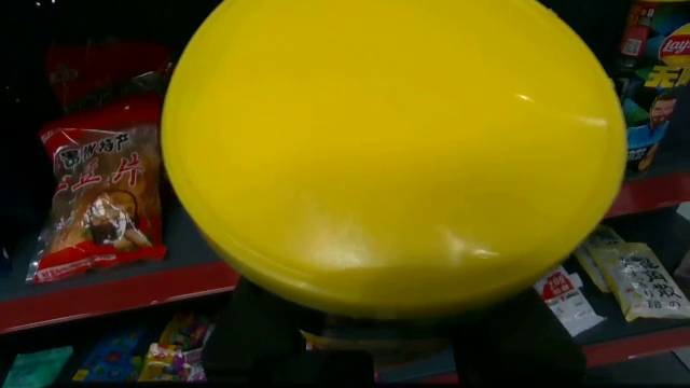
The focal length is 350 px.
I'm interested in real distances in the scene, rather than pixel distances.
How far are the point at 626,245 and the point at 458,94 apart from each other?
0.983 m

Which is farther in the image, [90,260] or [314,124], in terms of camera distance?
[90,260]

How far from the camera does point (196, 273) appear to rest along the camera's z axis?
1.414 feet

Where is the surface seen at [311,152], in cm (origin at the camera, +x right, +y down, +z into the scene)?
(-0.7, -0.9, 6.3)

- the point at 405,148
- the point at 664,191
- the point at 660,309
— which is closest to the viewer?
the point at 405,148

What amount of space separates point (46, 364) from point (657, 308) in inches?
57.17

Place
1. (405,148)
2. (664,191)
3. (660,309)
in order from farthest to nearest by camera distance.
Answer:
(660,309), (664,191), (405,148)

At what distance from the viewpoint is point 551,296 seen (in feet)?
2.392

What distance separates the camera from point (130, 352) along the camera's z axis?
82.6 centimetres

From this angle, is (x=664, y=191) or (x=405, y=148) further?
(x=664, y=191)

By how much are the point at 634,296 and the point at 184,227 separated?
34.42 inches

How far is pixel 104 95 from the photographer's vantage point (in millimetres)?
557

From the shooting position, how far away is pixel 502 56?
7.2cm

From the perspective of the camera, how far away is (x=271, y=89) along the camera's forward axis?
68 millimetres

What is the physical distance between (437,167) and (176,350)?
90.9 cm

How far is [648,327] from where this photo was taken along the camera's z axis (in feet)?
2.267

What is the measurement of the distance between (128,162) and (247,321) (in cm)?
51.6

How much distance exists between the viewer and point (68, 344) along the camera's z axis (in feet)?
3.028

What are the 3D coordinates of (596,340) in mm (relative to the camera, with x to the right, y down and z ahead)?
(493, 271, 684)

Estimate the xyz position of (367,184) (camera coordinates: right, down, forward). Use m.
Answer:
(0.003, -0.003, 0.060)

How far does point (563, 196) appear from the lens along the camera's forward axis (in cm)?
6.0

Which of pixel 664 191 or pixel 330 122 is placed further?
pixel 664 191

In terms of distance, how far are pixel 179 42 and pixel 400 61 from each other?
0.619 metres
